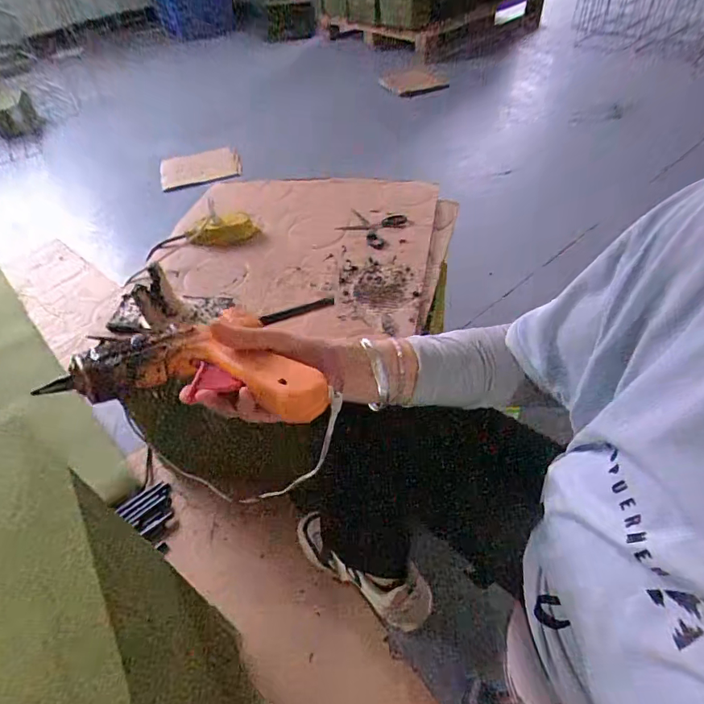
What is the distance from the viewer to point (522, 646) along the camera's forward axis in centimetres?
54.2

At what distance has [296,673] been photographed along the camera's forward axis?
716mm

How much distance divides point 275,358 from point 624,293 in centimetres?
25.7

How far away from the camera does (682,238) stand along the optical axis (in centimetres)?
25.6

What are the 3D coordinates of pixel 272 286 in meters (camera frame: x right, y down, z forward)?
(-0.141, -0.117, 0.813)

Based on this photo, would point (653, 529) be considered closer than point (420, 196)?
Yes

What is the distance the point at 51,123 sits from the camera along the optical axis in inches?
88.44

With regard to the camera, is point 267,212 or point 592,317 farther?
point 267,212

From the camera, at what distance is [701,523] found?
241 millimetres

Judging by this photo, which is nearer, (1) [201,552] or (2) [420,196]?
(1) [201,552]

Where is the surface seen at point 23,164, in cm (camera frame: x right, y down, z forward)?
(-146.9, -83.9, 205.2)

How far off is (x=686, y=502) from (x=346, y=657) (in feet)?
2.145

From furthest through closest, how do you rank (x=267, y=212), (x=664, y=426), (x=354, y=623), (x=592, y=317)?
(x=267, y=212) → (x=354, y=623) → (x=592, y=317) → (x=664, y=426)

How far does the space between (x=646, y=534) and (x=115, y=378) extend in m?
0.381

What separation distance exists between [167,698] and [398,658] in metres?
0.347

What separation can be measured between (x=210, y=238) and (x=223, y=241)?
25mm

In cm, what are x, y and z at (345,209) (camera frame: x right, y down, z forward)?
(-1.3, -29.4, 94.8)

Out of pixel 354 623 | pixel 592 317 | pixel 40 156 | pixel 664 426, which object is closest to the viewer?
pixel 664 426

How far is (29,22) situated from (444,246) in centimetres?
239.0

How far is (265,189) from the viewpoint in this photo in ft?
3.492

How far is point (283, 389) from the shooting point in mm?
356

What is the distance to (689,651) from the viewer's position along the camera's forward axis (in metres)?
0.248

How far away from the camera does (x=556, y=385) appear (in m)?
0.408
